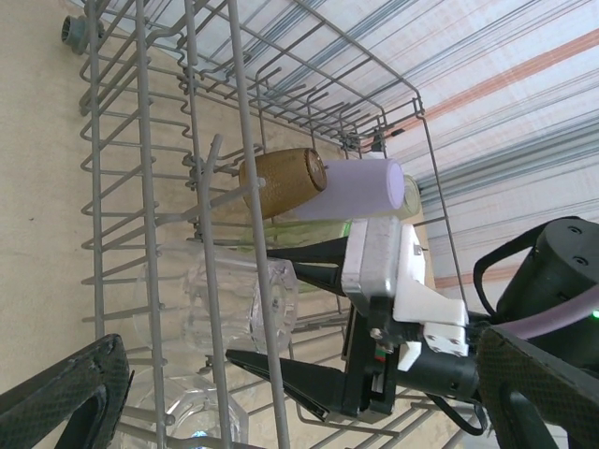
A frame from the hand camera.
Input: whats closer to the camera pixel (405, 163) or the lilac cup at (360, 187)
Output: lilac cup at (360, 187)
Input: Judging by depth only, is pixel (315, 84) nearer to the viewer than the amber-brown cup at (281, 182)?
Output: No
Input: Compute the depth of pixel (32, 60) in camera coordinates. [centimetres] Just the number.
Output: 33.4
Input: How far does the camera sit from pixel (56, 414), in centimetres? Just the number.
Output: 7.0
Input: I need to know: is pixel (229, 270) over 9 centimeters from the camera?
Output: Yes
Input: Please compute the straight-line distance between the lilac cup at (360, 187) and pixel (315, 84). [centimetres] Just the number.
Output: 24.6
Input: Figure out whether pixel (580, 258) or pixel (245, 376) is nearer the camera.
Output: pixel (580, 258)
